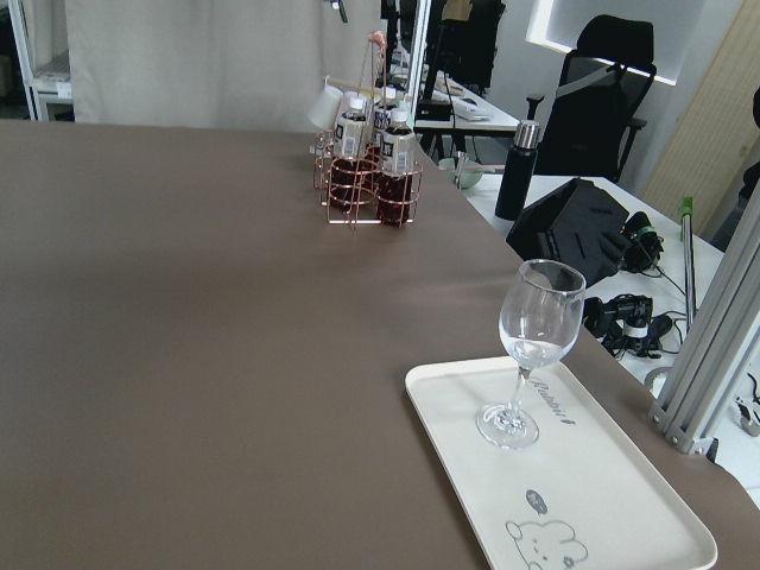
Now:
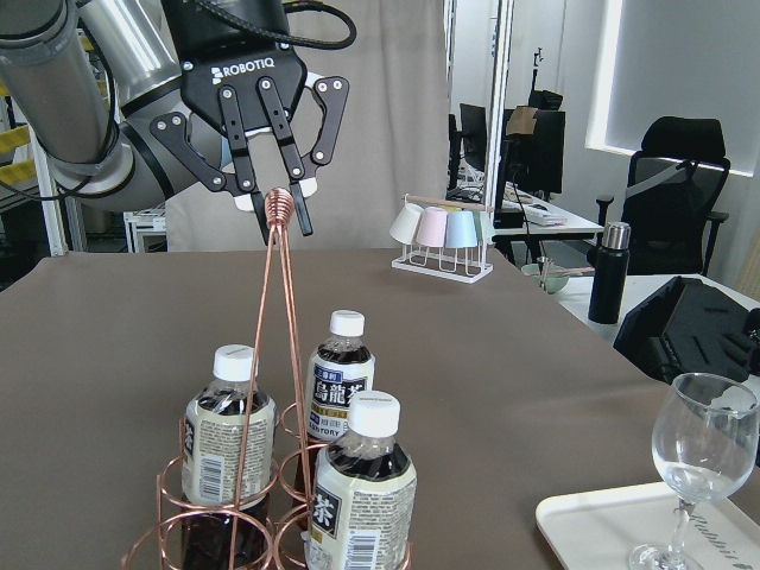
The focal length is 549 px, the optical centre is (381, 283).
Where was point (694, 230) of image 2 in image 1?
[613, 136]
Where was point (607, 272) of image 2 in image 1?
[515, 170]
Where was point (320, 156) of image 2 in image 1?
moved
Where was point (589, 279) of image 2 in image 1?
[500, 177]
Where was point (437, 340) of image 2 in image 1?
[344, 226]
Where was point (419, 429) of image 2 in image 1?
[315, 306]
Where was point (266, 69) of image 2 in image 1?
out of view
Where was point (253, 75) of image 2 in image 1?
out of view
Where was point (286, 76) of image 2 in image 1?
out of view
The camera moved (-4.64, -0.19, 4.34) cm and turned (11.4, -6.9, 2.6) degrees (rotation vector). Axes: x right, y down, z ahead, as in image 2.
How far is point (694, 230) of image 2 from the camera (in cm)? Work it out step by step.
Match in image 1: (613, 136)
Lens distortion: small
With the camera's turn undone = (613, 136) rotated by (-11.4, 6.9, -2.6) degrees = (681, 231)
Parallax in x = 681 - 694 = -13 px
Pixels from centre = 681 - 381 = 300 px
Depth = (focal length * move right - pixels from centre * move ahead) / parallax = (549 * (-4.64) - 300 * 4.34) / (-13) = (-2547.36 - 1302) / (-13) = -3849.36 / (-13) = 296.1 cm
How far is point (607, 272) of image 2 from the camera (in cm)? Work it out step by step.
Match in image 1: (515, 170)
Lens distortion: small
With the camera's turn undone = (515, 170) rotated by (-11.4, 6.9, -2.6) degrees = (581, 271)
Parallax in x = 581 - 607 = -26 px
Pixels from centre = 581 - 381 = 200 px
Depth = (focal length * move right - pixels from centre * move ahead) / parallax = (549 * (-4.64) - 200 * 4.34) / (-26) = (-2547.36 - 868) / (-26) = -3415.36 / (-26) = 131.4 cm
